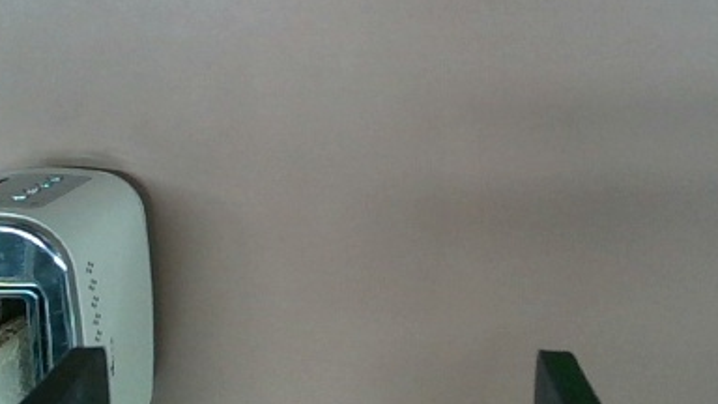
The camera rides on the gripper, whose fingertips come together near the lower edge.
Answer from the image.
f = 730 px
Input: What's the straight-line gap from fingertip to the toaster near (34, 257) in m? Tell me briefly.
Output: 0.394m, roughly.
